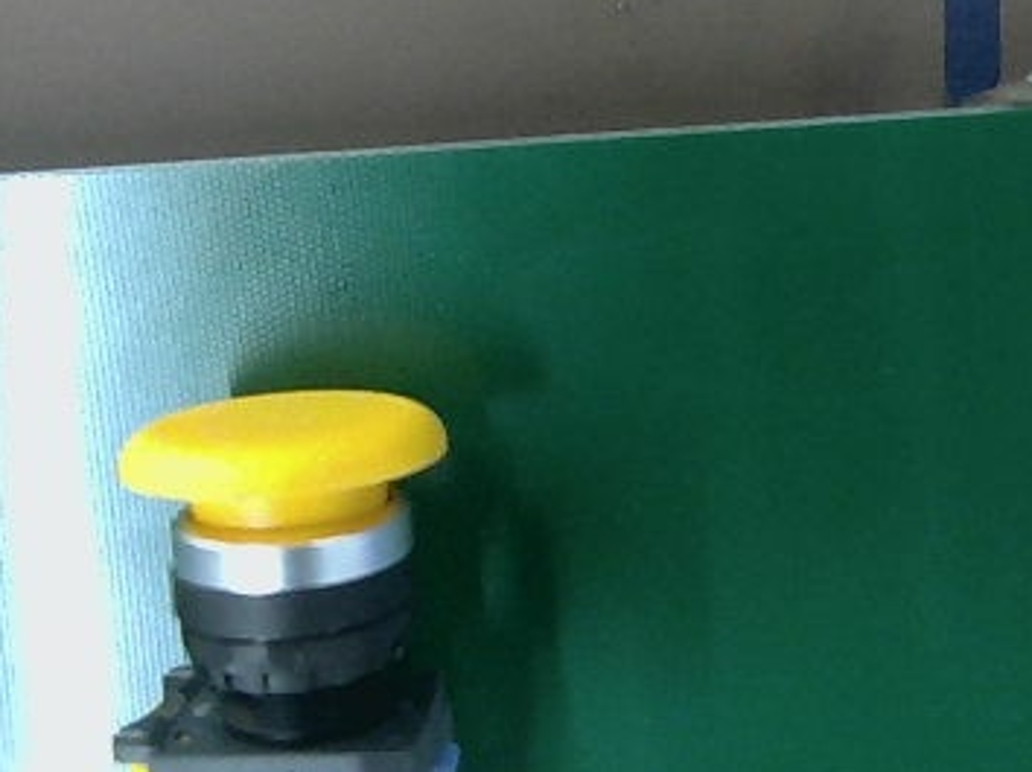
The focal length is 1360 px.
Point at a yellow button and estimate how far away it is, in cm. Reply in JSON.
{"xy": [269, 464], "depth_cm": 16.5}
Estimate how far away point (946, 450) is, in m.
0.19
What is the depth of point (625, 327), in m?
0.19
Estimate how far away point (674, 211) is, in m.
0.18
